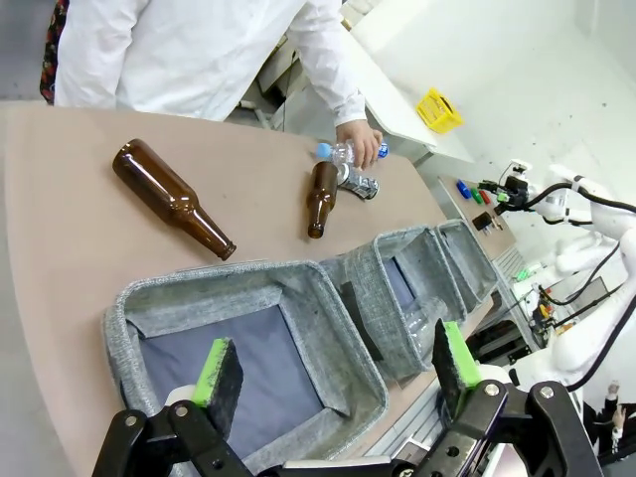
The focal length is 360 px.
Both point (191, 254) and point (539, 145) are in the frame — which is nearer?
point (191, 254)

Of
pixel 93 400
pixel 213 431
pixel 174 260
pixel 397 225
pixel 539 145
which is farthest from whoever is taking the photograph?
pixel 539 145

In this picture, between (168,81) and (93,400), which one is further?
(168,81)

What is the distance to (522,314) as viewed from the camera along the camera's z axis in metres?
1.738

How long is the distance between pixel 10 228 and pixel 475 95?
3.524 m

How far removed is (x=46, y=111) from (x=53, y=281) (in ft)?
0.823

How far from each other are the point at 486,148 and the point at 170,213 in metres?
3.369

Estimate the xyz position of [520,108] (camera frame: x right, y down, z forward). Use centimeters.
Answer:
(190.1, -127.5, 285.4)

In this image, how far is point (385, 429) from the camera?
0.487 meters

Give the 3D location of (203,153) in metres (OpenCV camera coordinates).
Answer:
(-0.185, -0.146, 0.547)

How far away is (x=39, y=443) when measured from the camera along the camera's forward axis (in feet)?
0.690

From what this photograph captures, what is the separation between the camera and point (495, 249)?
2001mm

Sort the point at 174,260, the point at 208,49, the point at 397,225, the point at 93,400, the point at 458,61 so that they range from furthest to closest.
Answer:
the point at 458,61
the point at 397,225
the point at 208,49
the point at 174,260
the point at 93,400

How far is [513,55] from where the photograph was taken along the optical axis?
252.0cm

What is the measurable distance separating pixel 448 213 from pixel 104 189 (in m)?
1.924

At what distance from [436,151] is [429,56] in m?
0.779

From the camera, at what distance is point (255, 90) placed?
263.7 centimetres

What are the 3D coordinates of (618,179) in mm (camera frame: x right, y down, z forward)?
(2695, -582, 2380)

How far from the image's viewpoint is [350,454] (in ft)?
1.371

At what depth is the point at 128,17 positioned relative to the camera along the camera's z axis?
37.5 cm

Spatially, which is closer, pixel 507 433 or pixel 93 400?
pixel 507 433

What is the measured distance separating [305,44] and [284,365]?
63.9 cm

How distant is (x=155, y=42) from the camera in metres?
0.447
